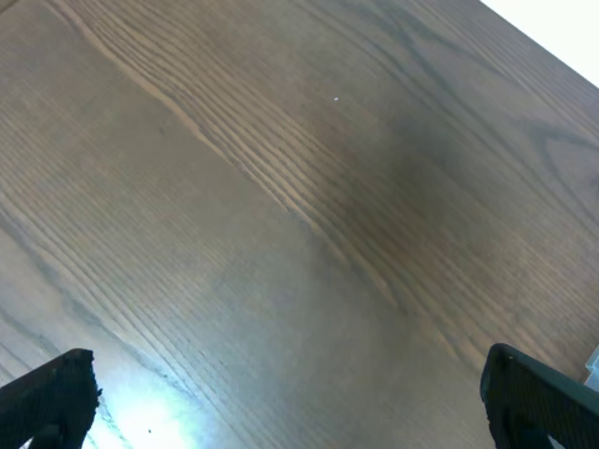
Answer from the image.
- larger camera distance the spot at (335,423) or the spot at (129,35): spot at (129,35)
- the spot at (426,154) camera depth (cm): 43
- the spot at (456,180) to the spot at (335,423) straight line (cm): 27
- viewer distance to the spot at (40,122) (cm): 39
- distant one of the spot at (154,348), the spot at (456,180): spot at (456,180)
- lens-to-spot at (453,217) distance (cm): 42
